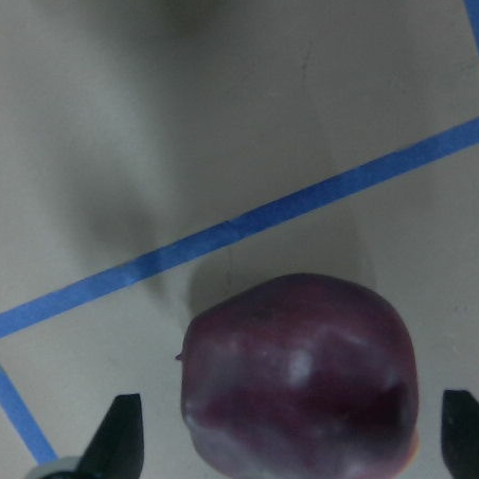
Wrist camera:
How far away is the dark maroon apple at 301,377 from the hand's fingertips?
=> 1.4 cm
